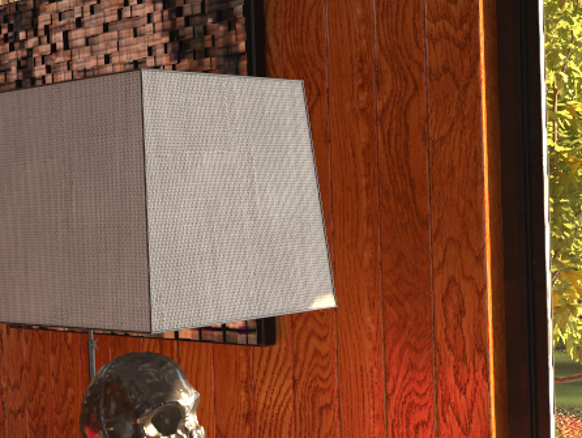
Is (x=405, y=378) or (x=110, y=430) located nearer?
(x=110, y=430)

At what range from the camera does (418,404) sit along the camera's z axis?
2.34 m

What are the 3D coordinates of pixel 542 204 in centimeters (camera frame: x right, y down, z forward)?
(47, -3, 225)

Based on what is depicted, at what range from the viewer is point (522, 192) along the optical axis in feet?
7.40

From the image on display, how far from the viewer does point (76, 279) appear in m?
1.25

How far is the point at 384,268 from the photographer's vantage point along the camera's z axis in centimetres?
238

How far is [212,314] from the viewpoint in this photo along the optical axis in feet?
4.10

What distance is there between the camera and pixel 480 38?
2.23m

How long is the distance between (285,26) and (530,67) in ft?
1.80

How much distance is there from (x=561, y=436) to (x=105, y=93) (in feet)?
4.41

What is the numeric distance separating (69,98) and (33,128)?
0.23 ft

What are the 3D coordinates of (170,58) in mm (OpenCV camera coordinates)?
(-276, -366, 2636)

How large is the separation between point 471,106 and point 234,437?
94 cm

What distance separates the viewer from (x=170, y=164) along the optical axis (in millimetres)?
1221

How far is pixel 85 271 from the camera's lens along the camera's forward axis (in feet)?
4.08

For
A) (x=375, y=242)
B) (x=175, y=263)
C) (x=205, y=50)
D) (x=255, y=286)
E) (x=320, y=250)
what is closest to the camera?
(x=175, y=263)

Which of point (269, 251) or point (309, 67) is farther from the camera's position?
point (309, 67)

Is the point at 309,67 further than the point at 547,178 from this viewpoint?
Yes

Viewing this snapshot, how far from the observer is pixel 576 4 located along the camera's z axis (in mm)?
2198

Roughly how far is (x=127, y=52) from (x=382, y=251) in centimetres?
82

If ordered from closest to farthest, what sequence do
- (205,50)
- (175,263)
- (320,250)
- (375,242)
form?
(175,263) < (320,250) < (375,242) < (205,50)

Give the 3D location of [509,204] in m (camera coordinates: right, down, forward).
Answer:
(0.41, -0.03, 2.27)

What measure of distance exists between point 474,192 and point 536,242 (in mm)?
150
